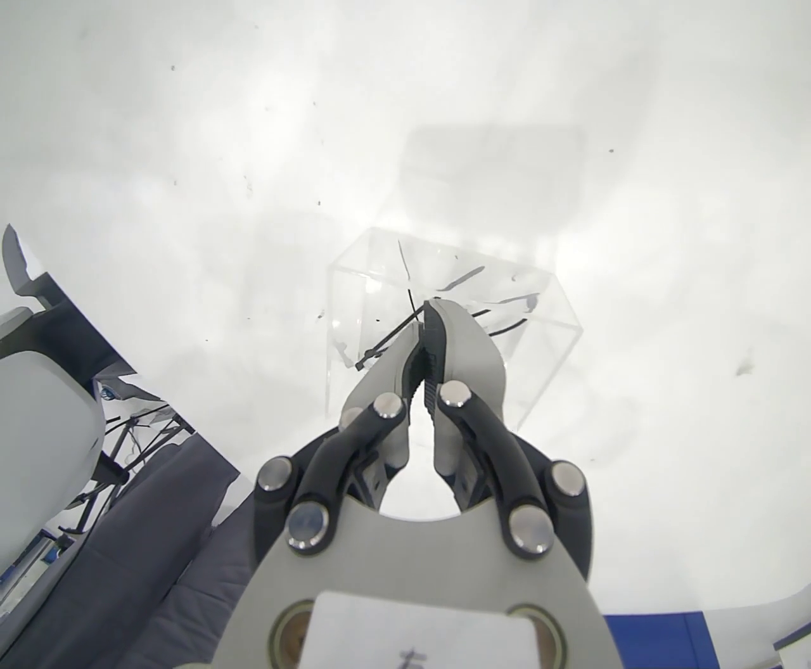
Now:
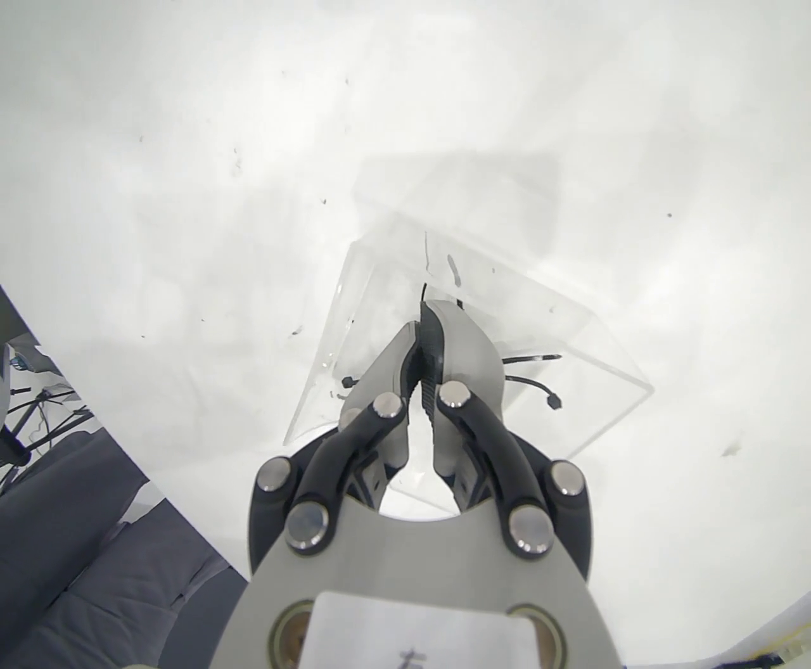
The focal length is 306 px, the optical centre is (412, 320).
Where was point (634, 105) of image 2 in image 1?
[550, 60]
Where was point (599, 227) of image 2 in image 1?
[547, 175]
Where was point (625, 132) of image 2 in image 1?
[548, 86]
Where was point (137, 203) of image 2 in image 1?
[178, 236]
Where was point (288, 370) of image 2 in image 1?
[319, 351]
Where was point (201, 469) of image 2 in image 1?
[269, 450]
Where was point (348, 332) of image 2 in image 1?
[358, 309]
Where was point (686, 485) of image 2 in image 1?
[709, 410]
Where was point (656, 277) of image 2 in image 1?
[615, 209]
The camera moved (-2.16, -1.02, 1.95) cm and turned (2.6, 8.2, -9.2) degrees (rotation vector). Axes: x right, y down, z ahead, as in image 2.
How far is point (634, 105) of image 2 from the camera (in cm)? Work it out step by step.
In image 1: (550, 60)
Lens distortion: too large to triangulate
Estimated depth: about 8.5 cm
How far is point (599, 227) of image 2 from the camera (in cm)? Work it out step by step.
In image 1: (547, 175)
Lens distortion: small
Without the rotation = (547, 175) rotated by (-2.6, -8.2, 9.2) degrees = (514, 217)
Disparity in x = 514 - 599 = -85 px
Pixels from centre = 514 - 412 = 102 px
Depth = (focal length * move right - pixels from centre * move ahead) / disparity = (306 * (-2.16) - 102 * 1.95) / (-85) = (-660.96 - 198.9) / (-85) = -859.86 / (-85) = 10.1 cm
